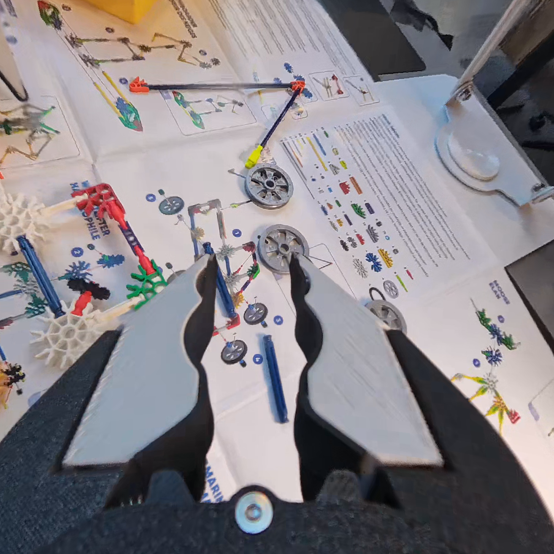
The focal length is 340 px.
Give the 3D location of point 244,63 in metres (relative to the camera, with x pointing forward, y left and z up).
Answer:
(0.320, 0.032, 0.195)

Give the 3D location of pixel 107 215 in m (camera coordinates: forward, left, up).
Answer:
(0.220, 0.113, 0.040)

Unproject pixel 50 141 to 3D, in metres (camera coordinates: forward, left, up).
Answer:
(0.226, 0.155, 0.092)

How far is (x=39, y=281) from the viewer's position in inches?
7.17

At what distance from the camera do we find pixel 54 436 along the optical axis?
62mm

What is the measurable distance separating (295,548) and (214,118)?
11.61 inches

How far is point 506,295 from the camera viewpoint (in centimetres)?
31.2

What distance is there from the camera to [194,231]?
0.238m

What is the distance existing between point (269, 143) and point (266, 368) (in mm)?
187

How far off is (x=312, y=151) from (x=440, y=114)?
0.179 m

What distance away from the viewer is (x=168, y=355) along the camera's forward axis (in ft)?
0.273

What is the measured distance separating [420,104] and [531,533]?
0.416 meters

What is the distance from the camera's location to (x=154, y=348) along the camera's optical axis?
8.5cm

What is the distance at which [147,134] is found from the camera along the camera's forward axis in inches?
10.00

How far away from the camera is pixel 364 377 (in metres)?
0.080

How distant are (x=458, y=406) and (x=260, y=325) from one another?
16.1cm

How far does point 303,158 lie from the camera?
0.993 feet
